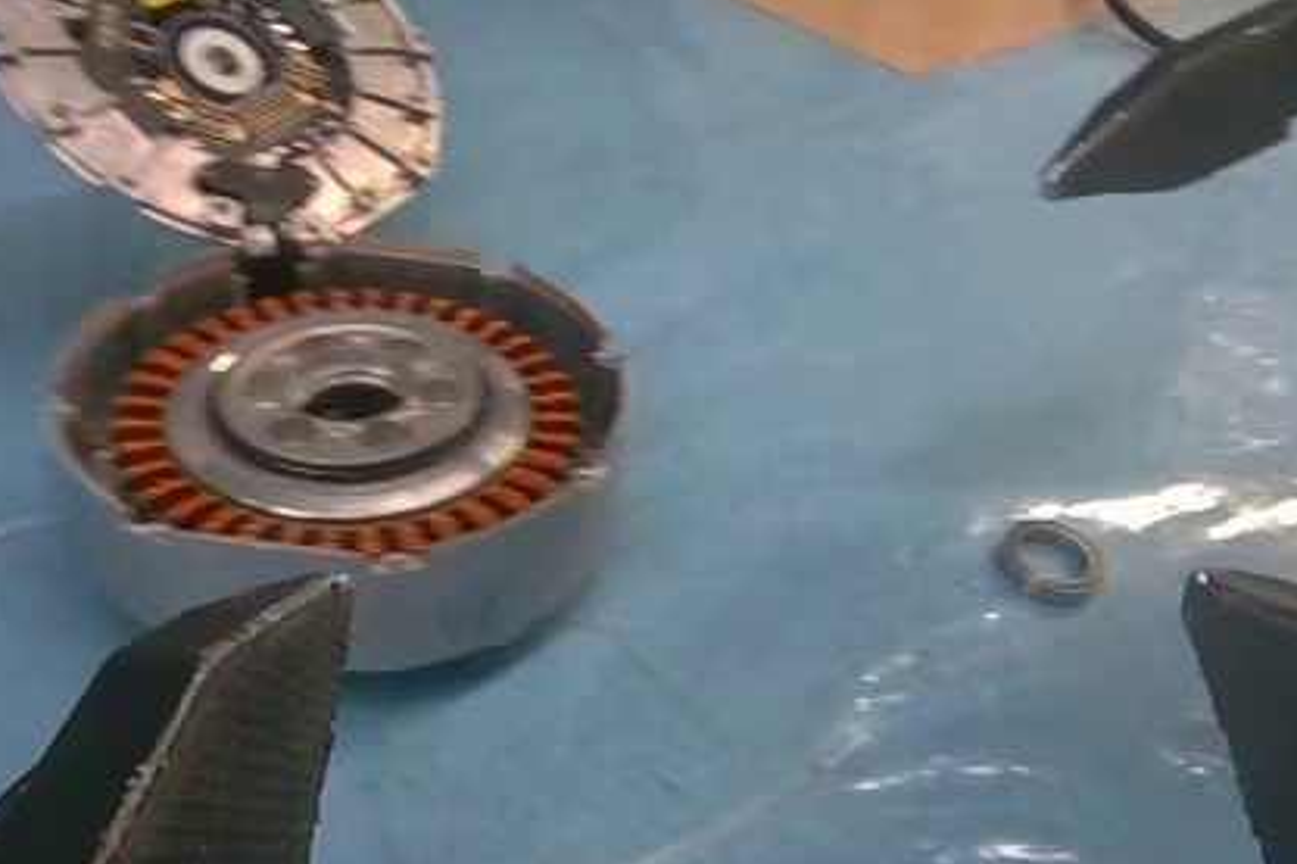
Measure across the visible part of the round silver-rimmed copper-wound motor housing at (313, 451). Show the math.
Physical span ~ 8.8 cm
Opposite edges: (58, 423), (609, 484)
Apparent span = sqrt((609 - 58)**2 + (484 - 423)**2) = 554 px
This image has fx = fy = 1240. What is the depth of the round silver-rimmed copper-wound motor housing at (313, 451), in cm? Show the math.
Distance from the camera = focal length * physical span / apparent span = 1240 * 8.8 / 554 = 19.7 cm
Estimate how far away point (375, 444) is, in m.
0.20
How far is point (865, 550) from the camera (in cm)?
23.4
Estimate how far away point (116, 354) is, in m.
0.21
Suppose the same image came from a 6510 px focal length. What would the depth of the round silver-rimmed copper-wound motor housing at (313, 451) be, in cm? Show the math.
Distance from the camera = focal length * physical span / apparent span = 6510 * 8.8 / 554 = 103.4 cm
